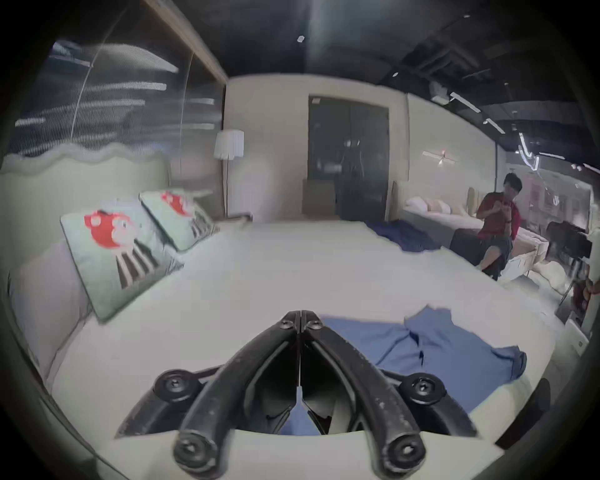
Pixel (242, 285) — depth? Answer in a sentence.
=> From where the picture was taken, pixel (242, 285) is about 0.53 m away.
which of pixel (147, 189) and pixel (295, 214) does the camera see from farther away
Answer in a sentence.
=> Comparing how far pixel (147, 189) and pixel (295, 214) are from the camera, the farther is pixel (295, 214).
Farther one, pixel (167, 144) or pixel (360, 112)? Answer in a sentence.
=> Given pixel (167, 144) and pixel (360, 112), the farther one from the lens is pixel (360, 112).
what depth is pixel (287, 195) at
Answer in a sentence.
=> Relative to the camera, pixel (287, 195) sits at a depth of 2.76 m.
I'm checking: pixel (361, 149) further than 1.8 m from the camera? Yes or no?
=> Yes.
Let me check the distance from pixel (147, 189) to pixel (361, 149). Answer in a sentence.
=> The Euclidean distance from pixel (147, 189) to pixel (361, 149) measures 2.92 m.
